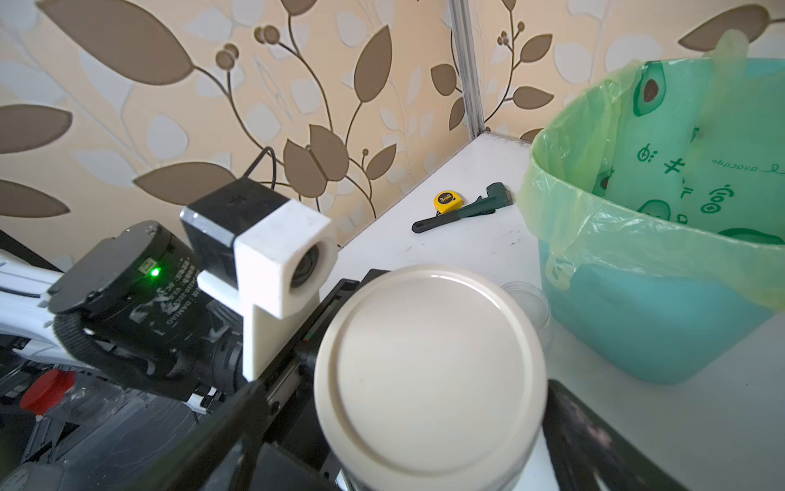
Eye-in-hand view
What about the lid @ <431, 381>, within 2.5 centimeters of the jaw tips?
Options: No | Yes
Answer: Yes
